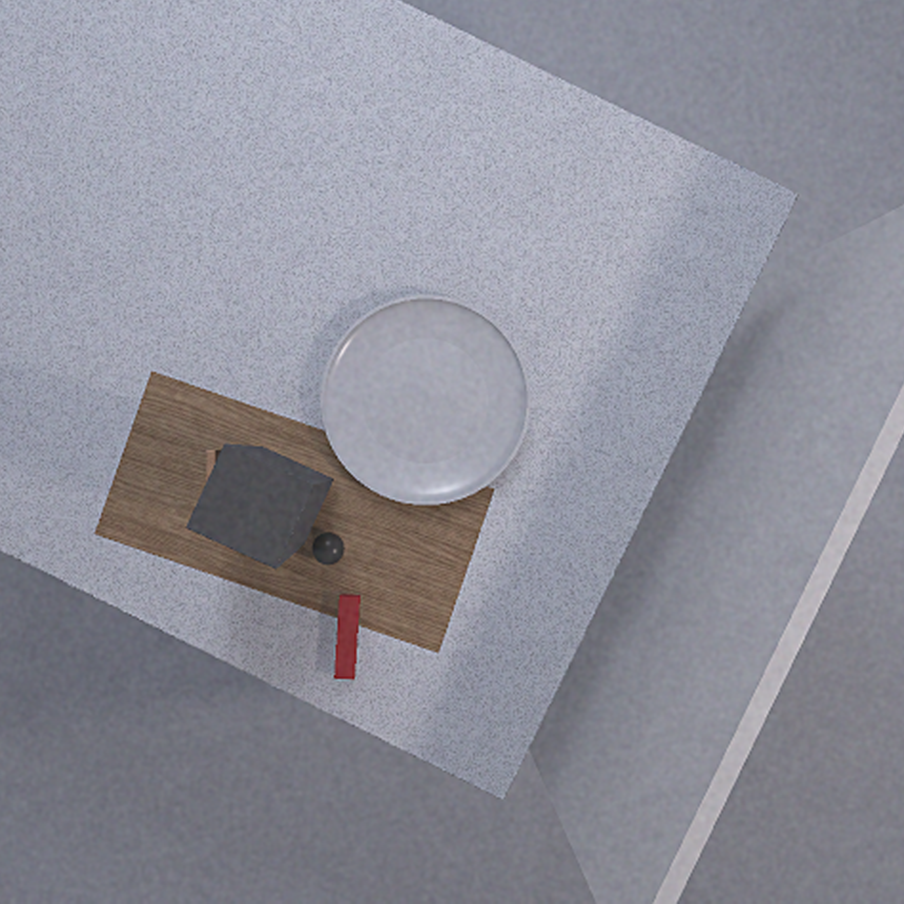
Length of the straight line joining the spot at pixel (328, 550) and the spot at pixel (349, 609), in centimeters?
8.1

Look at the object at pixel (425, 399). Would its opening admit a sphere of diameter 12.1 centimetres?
Yes

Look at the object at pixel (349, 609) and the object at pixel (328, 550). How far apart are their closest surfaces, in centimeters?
4.0

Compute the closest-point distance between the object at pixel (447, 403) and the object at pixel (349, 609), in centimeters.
12.6

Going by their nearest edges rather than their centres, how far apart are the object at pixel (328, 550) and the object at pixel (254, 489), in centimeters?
1.1

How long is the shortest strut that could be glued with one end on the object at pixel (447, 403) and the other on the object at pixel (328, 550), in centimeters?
6.9

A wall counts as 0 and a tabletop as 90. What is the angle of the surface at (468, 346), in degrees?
78

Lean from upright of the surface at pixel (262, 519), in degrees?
90

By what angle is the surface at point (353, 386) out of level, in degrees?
14

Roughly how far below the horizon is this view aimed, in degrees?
86

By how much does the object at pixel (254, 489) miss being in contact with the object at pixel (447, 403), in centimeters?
2.1

